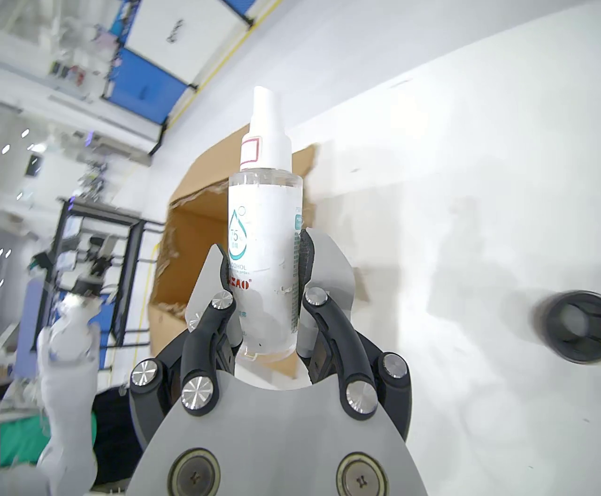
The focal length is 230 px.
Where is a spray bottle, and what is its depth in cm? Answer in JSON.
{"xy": [265, 193], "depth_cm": 10.2}
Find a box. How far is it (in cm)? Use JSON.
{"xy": [197, 216], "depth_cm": 55.2}
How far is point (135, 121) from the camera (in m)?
3.94
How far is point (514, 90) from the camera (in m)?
0.23
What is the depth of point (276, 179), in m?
0.10
